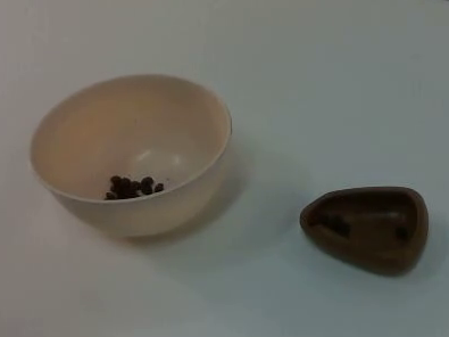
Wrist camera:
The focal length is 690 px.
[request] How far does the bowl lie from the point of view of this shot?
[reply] 0.574 meters
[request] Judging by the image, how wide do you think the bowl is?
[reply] 0.140 meters
